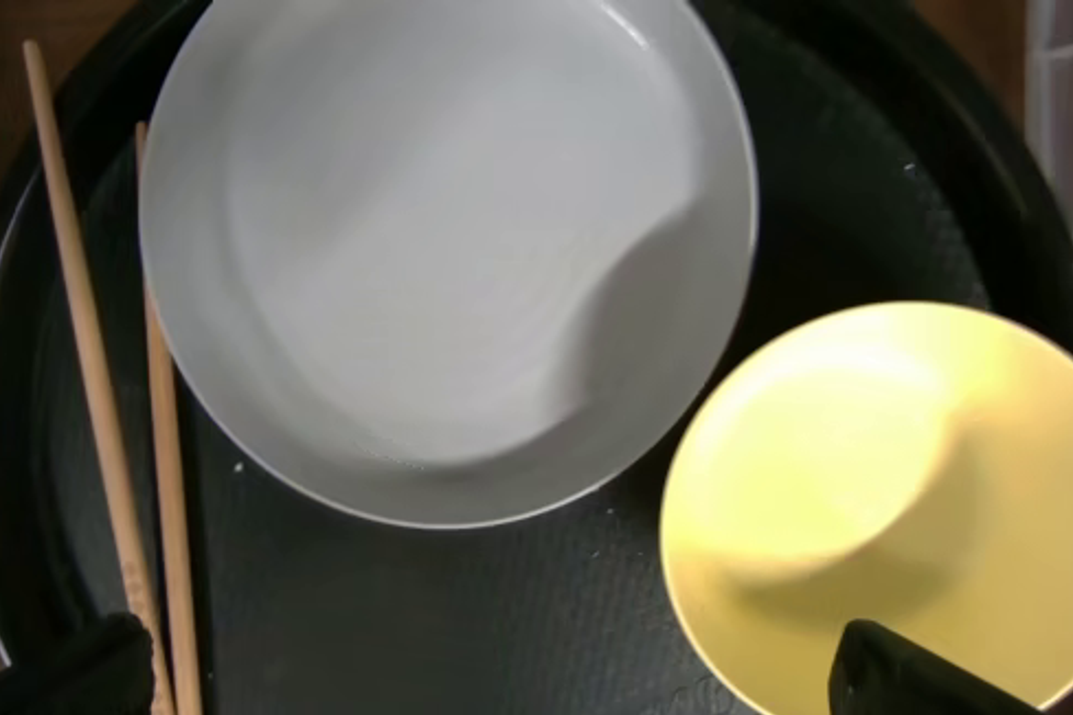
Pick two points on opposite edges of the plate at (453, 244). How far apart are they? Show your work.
True size ≈ 18.5 cm
Edge pixels: (145, 264), (751, 264)
Apparent size = 751 - 145 = 606 px
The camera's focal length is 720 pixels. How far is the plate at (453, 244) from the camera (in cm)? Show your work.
Distance = focal length × true size / apparent size = 720 × 18.5 / 606 = 22.0 cm
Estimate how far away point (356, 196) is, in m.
0.233
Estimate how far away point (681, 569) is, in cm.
20.2
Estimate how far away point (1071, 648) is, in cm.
18.5
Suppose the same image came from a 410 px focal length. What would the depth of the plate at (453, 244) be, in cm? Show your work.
Distance = focal length × true size / apparent size = 410 × 18.5 / 606 = 12.5 cm
